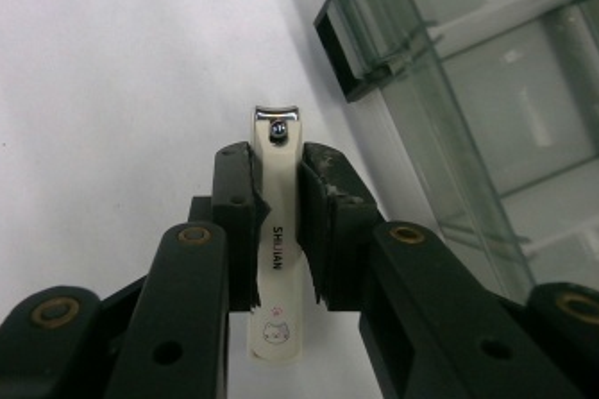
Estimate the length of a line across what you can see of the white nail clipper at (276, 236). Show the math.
Actual size ≈ 6.3 cm
Opposite edges: (274, 360), (279, 110)
Size in the image = √((279 − 274)² + (360 − 110)²) = 250 px
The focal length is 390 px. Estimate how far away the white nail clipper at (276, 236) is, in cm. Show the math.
Depth = focal length × actual size ÷ size in the image = 390 × 6.3 ÷ 250 = 9.8 cm
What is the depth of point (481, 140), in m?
0.12
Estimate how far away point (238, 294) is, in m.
0.08
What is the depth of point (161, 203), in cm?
12.5
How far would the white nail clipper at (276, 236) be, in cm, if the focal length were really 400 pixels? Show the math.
Depth = focal length × actual size ÷ size in the image = 400 × 6.3 ÷ 250 = 10.1 cm
